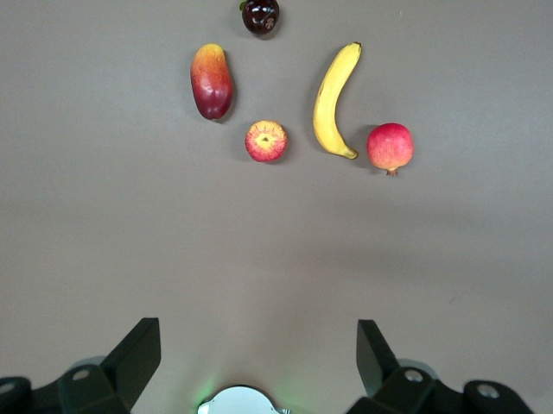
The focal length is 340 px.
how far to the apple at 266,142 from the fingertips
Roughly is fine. 42 centimeters.
